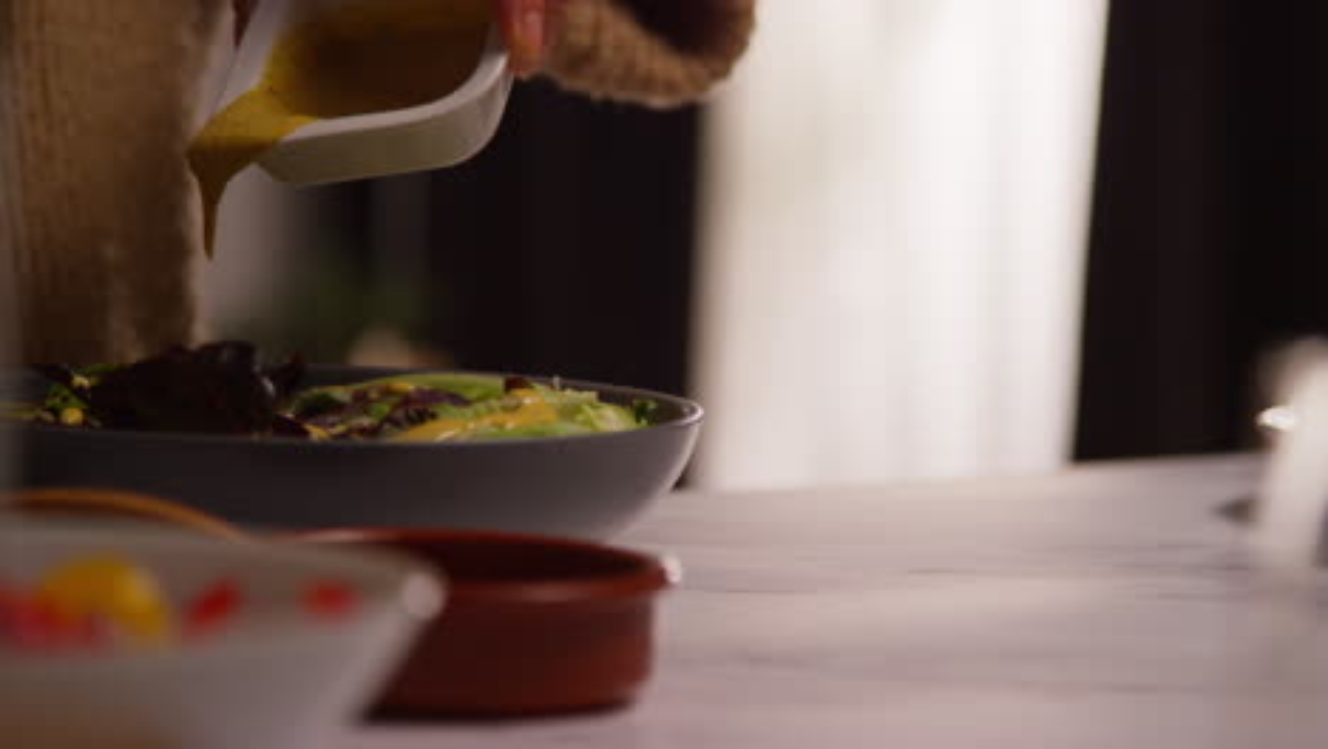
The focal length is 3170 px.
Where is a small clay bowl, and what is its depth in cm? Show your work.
Position in the image: (523, 622)
Opposite edges: (288, 537), (651, 625)
Apparent size = sqrt((651 - 288)^2 + (625 - 537)^2) = 374 px
True size: about 10.5 cm
Distance from the camera = focal length * true size / apparent size = 3170 * 10.5 / 374 = 89.0 cm
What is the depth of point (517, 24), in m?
1.19
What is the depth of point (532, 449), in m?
1.03
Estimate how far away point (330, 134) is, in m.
1.16
